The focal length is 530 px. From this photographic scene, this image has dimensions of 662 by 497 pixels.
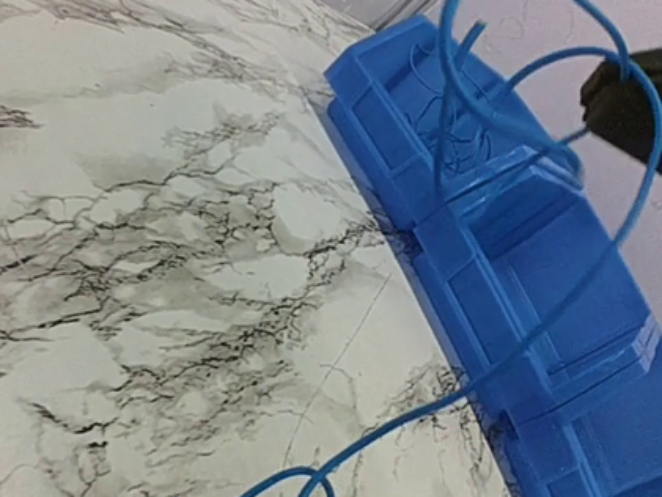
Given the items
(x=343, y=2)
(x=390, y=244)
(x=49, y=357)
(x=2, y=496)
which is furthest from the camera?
(x=343, y=2)

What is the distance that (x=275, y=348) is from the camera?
0.247 metres

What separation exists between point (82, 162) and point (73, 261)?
5.6 centimetres

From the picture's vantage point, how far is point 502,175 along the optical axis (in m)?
0.351

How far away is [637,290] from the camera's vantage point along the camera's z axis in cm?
46.1

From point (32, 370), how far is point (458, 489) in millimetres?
239

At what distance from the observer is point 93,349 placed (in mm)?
180

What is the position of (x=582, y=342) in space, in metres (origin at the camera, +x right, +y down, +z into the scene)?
(0.255, 0.090, 0.490)

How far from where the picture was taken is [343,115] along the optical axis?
1.373 feet

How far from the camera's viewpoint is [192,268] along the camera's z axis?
237 mm

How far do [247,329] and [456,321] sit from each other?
0.167 metres

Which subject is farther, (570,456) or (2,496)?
(570,456)

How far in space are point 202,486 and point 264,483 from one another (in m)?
0.029

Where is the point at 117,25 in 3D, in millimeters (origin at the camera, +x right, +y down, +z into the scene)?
(-135, -146, 304)

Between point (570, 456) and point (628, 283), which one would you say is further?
point (628, 283)

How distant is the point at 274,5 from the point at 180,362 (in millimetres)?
435

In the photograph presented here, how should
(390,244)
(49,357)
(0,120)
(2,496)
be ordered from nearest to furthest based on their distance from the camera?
1. (2,496)
2. (49,357)
3. (0,120)
4. (390,244)

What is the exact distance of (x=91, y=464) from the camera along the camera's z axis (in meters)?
0.154

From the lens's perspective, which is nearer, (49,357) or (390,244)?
(49,357)

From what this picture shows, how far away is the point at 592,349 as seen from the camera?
1.585 feet

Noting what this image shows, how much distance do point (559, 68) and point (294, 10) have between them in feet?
1.191

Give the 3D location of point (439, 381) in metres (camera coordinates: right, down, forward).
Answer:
(0.071, 0.085, 0.331)

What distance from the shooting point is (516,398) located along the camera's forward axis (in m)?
0.321
